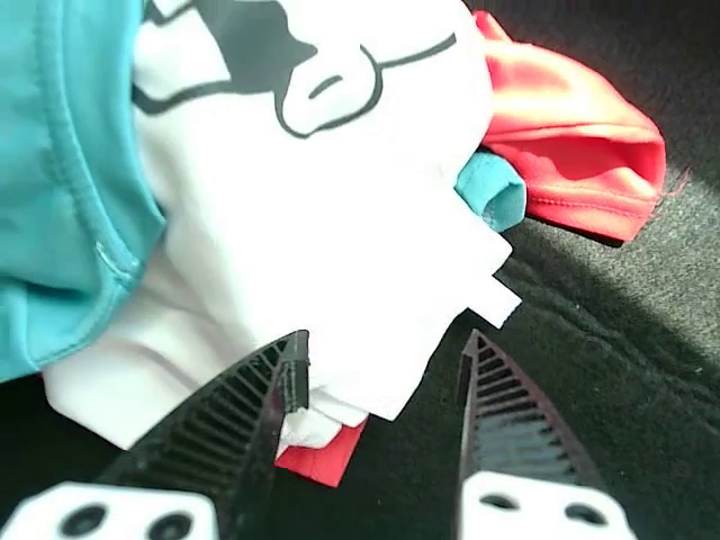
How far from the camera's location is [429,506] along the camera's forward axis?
0.655ft

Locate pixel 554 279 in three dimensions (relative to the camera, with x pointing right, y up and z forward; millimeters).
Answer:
(77, -7, 192)

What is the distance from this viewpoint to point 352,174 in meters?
0.153

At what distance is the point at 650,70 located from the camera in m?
0.186

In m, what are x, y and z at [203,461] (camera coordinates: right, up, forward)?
(-0.024, -0.034, 0.086)

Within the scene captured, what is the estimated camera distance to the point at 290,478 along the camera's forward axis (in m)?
0.202

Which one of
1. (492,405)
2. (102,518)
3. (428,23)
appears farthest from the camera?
(428,23)

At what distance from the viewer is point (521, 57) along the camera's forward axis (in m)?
0.161

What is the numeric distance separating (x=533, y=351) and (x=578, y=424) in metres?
0.033

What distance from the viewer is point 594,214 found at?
0.581 ft

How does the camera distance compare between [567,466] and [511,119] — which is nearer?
[567,466]

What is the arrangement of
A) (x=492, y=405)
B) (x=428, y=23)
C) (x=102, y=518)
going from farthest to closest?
1. (x=428, y=23)
2. (x=492, y=405)
3. (x=102, y=518)

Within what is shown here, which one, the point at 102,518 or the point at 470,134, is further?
the point at 470,134

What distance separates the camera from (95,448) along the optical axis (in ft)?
0.689

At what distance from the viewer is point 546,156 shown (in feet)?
0.565

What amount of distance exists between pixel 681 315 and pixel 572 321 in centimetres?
3.9

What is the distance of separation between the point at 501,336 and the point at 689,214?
81 mm

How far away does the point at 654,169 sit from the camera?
0.554ft

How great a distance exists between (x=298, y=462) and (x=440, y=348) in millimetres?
68

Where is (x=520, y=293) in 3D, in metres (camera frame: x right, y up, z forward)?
(0.065, -0.012, 0.193)

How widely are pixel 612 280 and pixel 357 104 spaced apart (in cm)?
11.7

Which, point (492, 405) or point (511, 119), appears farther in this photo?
point (511, 119)
